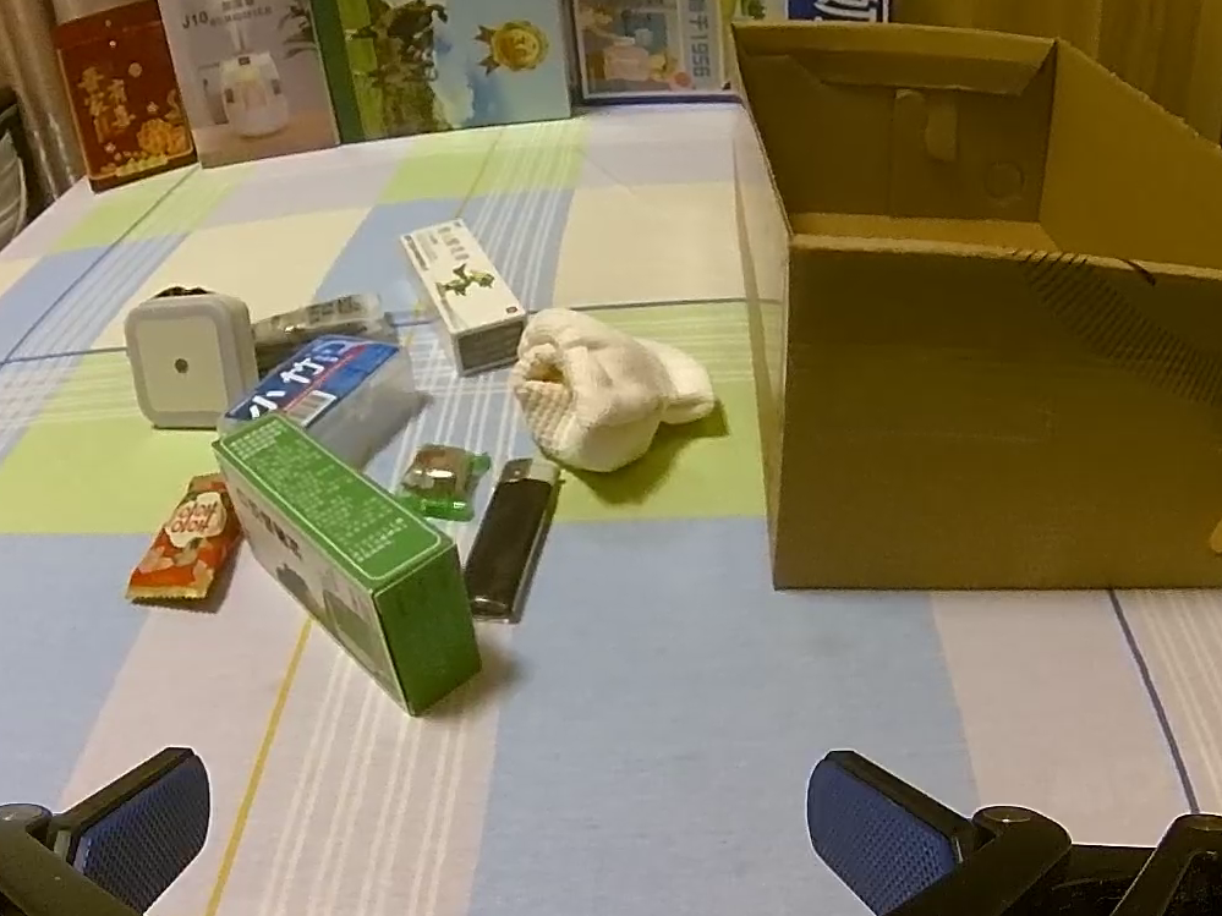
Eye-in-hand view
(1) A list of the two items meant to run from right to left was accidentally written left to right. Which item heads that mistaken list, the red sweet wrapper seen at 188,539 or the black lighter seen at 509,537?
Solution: The red sweet wrapper.
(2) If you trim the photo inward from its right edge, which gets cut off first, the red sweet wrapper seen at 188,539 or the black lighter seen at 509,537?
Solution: The black lighter.
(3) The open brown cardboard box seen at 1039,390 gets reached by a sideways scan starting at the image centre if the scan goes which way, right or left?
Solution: Right.
